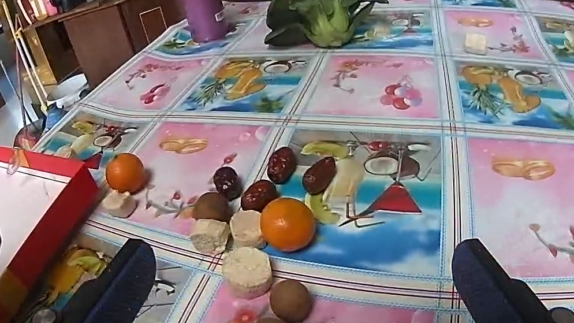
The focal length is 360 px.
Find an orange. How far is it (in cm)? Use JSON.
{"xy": [286, 222], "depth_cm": 19.9}
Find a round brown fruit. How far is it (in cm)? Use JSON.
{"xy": [290, 298], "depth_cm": 16.7}
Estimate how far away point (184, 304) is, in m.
0.185
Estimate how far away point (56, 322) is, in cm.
5.8
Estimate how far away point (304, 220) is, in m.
0.202
